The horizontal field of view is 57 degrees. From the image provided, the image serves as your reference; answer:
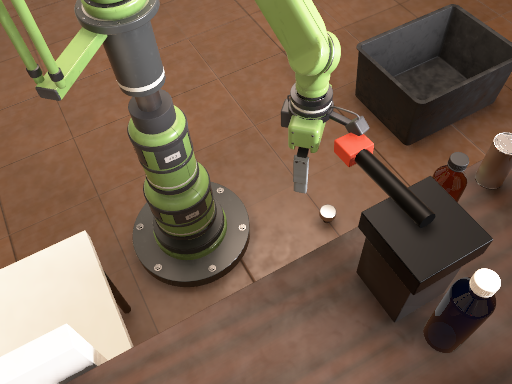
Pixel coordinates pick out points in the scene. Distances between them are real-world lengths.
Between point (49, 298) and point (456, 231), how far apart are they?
35.97 inches

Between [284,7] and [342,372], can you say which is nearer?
[284,7]

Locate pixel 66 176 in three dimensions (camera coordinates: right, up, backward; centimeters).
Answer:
(-76.8, 6.3, -190.7)

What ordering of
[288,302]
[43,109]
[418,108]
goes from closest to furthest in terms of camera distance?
[288,302] < [418,108] < [43,109]

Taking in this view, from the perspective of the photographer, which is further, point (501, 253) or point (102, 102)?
point (102, 102)

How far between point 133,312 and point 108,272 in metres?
0.18

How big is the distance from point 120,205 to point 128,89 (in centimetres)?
82.1

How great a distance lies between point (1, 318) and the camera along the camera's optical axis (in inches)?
42.55

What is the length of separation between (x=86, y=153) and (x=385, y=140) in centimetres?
124.1

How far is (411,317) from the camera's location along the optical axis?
730 millimetres

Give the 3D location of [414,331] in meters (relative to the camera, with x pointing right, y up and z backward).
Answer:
(0.241, -0.213, -0.717)

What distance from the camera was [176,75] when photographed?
2221 millimetres

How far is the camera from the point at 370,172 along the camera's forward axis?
0.67 meters

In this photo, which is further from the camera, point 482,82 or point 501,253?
point 482,82

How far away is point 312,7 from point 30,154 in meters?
1.72

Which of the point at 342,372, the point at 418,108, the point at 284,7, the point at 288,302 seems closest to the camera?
the point at 284,7

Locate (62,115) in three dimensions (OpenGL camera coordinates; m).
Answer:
(-0.867, 0.343, -2.110)

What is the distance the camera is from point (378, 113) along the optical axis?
1963 millimetres

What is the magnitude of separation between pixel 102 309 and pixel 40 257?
229 mm

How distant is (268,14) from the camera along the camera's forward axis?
62.4cm

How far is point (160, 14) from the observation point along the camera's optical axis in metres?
2.51

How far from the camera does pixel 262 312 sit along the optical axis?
2.453 feet

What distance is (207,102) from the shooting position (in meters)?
2.11
